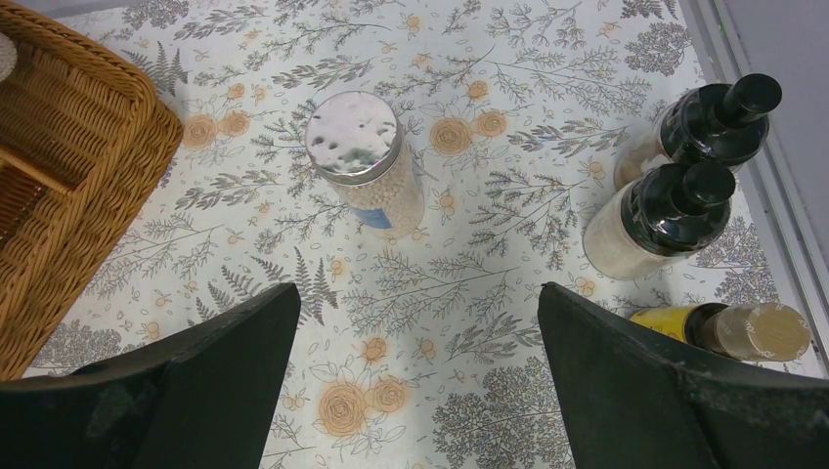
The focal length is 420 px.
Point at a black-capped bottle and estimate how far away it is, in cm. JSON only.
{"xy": [663, 217], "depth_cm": 25.4}
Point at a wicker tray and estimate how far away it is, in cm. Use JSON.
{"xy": [90, 131], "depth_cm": 44.1}
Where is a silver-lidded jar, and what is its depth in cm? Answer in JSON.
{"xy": [358, 149], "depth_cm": 24.6}
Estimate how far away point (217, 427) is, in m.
0.092
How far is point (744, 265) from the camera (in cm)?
35.0
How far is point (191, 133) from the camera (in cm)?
43.7
